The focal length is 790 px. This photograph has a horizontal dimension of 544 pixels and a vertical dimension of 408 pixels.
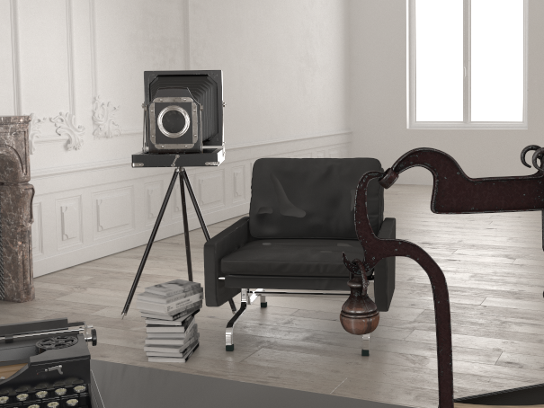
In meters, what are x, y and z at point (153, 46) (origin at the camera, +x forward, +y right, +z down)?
(7.35, -1.10, -1.46)

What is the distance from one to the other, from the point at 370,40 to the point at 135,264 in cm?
646

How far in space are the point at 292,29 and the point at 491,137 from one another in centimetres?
330

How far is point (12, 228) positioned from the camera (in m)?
5.38

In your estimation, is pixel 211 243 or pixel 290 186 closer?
pixel 211 243

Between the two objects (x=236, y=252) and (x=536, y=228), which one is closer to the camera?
(x=236, y=252)

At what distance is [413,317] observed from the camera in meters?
4.83

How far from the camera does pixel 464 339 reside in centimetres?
439

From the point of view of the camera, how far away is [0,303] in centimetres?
543

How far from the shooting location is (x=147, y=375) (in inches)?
54.7

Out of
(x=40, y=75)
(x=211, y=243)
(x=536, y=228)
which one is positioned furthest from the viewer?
(x=536, y=228)

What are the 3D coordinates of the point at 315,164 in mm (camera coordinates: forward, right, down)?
(4885, 266, -242)

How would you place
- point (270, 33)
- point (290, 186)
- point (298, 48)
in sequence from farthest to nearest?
point (298, 48)
point (270, 33)
point (290, 186)

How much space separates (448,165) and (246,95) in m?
8.39

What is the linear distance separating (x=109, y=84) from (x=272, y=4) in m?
3.33

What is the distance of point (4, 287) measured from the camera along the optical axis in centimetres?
547

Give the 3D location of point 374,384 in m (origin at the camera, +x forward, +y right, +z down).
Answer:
(3.76, 0.48, 0.84)

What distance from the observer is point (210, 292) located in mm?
4240

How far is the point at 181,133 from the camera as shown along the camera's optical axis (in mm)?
4740

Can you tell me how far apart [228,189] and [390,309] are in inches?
158

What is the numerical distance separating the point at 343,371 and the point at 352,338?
53 cm

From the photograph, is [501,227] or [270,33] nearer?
[501,227]

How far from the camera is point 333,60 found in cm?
1129
